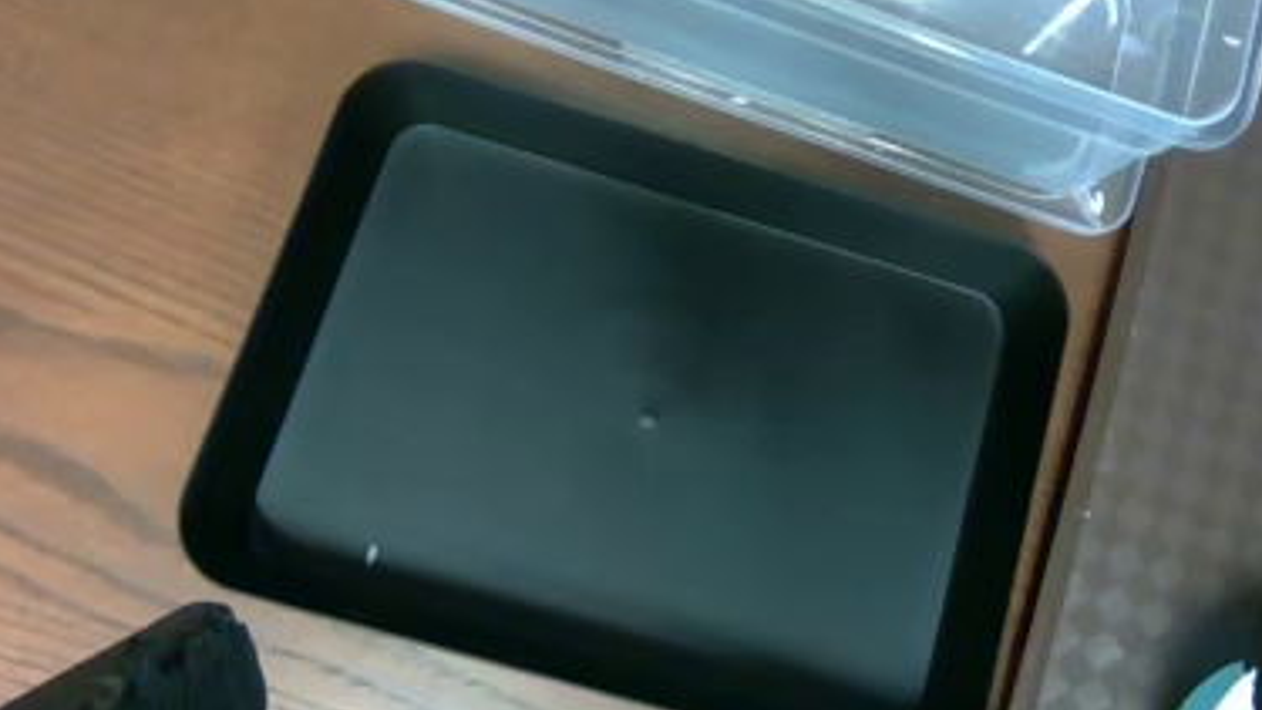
Prompt: Compared to 9cm, is the black tray at (631, 422) wider? True or false?
Response: True

Prompt: How long does the black tray at (631, 422) measure from end to end?
Response: Best guess, 28.2cm.

Prompt: the depth at the black tray at (631, 422)?
Response: Estimated at 39.9cm.

